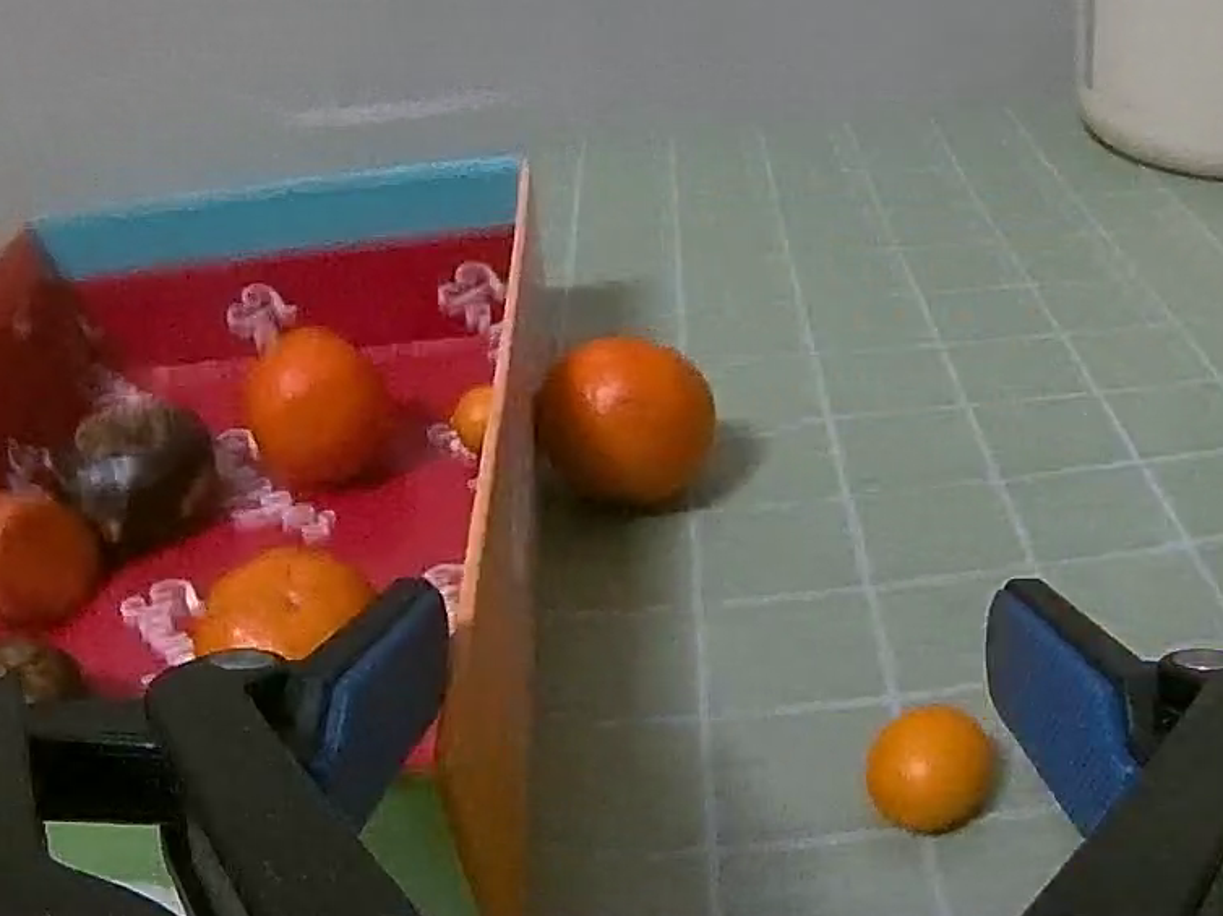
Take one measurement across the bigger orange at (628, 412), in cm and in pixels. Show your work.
Real span ≈ 4.0 cm
Endpoints: (596, 503), (654, 341)
Apparent span = √((654 - 596)² + (503 - 341)²) = 172 px
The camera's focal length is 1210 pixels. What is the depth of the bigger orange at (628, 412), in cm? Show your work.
Depth = focal length · real span / apparent span = 1210 · 4.0 / 172 = 28.1 cm
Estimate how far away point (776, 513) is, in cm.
28.4
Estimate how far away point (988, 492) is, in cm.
28.3
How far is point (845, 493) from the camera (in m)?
0.287
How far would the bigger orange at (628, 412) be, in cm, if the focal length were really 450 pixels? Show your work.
Depth = focal length · real span / apparent span = 450 · 4.0 / 172 = 10.5 cm
